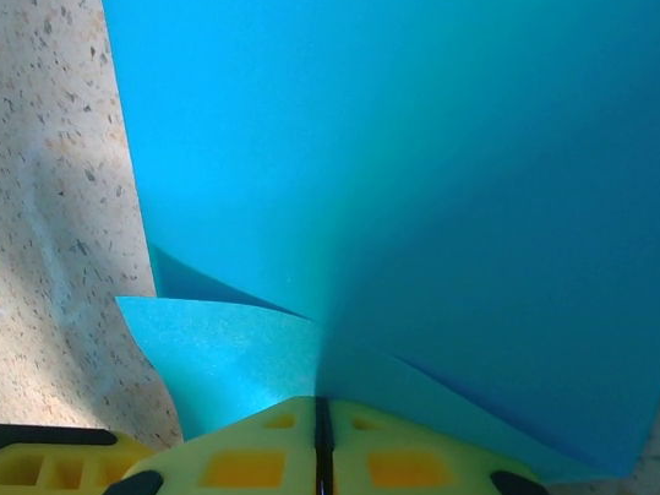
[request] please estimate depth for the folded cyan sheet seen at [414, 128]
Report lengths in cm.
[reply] 6.3 centimeters
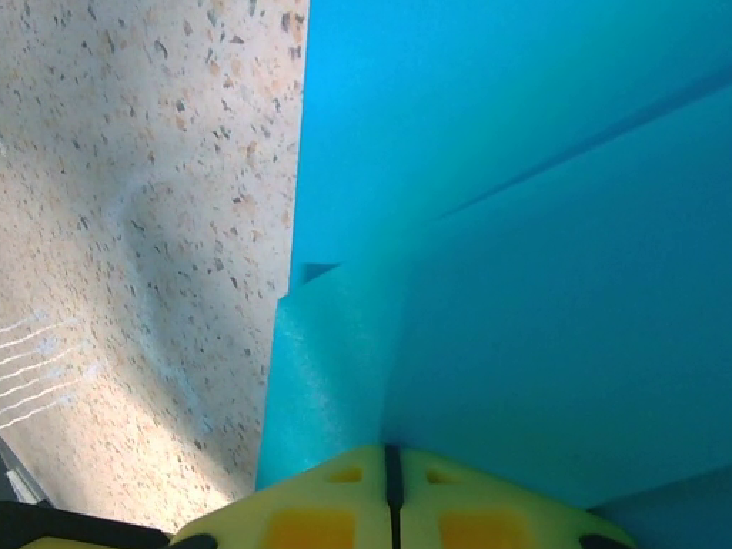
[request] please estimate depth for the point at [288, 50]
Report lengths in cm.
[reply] 7.9 centimeters
